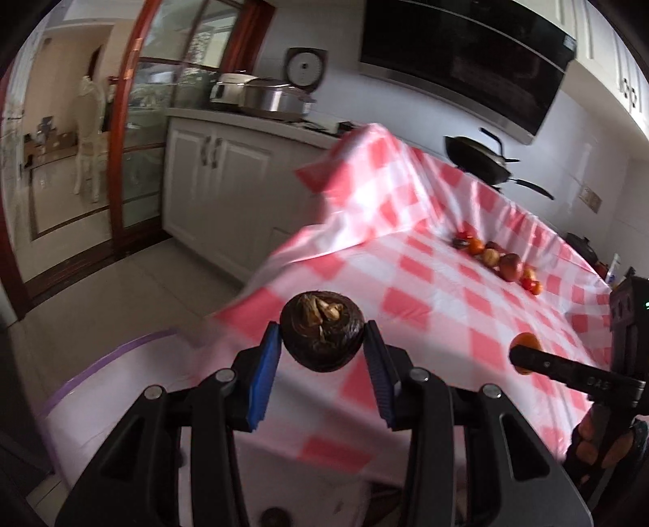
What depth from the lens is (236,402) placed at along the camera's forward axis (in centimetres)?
6.7

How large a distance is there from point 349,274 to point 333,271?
2.0cm

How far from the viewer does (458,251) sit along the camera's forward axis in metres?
0.51

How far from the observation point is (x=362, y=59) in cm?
87.4

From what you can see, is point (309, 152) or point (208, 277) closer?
point (309, 152)

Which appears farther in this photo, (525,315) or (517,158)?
(517,158)

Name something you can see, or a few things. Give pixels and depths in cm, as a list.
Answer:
- steel pot (276, 97): 86.5 cm
- red-and-white checked tablecloth (437, 284): 32.7 cm
- tiled floor (114, 292): 87.2 cm
- dark purple mangosteen (323, 330): 11.0 cm
- black pan (482, 160): 67.0 cm

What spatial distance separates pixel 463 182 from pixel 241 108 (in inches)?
37.04

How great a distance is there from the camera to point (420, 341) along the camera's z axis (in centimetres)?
21.4

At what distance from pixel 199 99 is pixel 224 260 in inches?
41.03

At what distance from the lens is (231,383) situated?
0.07 m

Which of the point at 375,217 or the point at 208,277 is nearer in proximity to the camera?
the point at 375,217

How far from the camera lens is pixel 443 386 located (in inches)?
2.61

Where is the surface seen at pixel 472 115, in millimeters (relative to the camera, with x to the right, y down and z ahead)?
(702, -714, 866)

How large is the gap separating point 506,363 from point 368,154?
12.80 inches

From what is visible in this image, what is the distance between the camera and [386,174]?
387 mm

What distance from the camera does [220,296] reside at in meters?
1.11

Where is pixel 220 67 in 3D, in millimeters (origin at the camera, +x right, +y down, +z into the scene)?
(-644, -1252, 1092)
